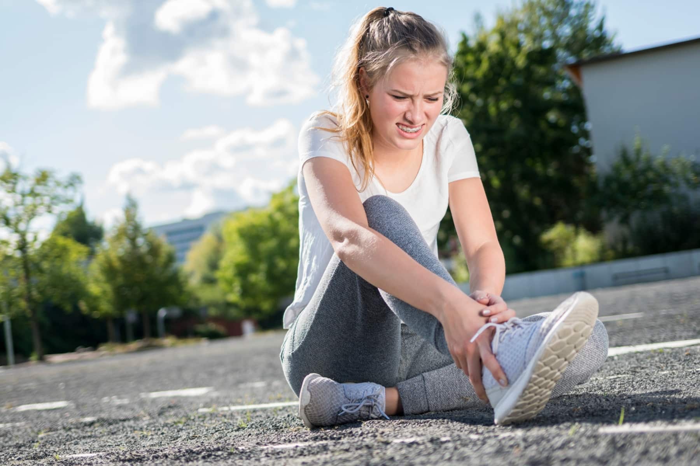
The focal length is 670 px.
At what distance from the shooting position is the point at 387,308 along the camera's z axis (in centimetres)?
200

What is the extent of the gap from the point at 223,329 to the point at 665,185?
2815cm

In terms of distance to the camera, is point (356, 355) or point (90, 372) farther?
point (90, 372)

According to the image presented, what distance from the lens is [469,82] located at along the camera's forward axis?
20766 mm

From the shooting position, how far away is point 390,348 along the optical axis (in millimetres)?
2113

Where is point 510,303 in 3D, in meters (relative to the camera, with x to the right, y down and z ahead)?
(3.21, 1.42, 13.43)

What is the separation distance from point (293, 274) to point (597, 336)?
38255mm

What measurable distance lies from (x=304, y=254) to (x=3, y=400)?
16.3 feet

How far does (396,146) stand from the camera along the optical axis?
210 cm

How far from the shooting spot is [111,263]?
28031mm

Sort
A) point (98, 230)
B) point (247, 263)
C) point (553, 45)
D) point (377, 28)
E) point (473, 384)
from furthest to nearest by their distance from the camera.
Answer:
point (98, 230) > point (247, 263) > point (553, 45) > point (377, 28) > point (473, 384)

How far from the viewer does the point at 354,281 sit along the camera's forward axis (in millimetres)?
1925

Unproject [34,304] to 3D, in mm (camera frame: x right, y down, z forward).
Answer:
(-9738, 2199, 20656)

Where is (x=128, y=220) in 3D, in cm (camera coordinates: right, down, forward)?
(-939, -54, 2847)

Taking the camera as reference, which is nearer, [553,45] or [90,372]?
[90,372]

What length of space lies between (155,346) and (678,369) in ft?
71.8

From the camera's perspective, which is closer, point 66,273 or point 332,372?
point 332,372

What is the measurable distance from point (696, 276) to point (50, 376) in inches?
474

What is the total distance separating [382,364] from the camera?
2141 millimetres

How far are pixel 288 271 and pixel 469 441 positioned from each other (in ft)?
131

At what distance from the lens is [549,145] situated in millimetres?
21953

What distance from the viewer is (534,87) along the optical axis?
2147 cm

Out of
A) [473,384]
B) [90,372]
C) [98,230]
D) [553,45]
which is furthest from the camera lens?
[98,230]
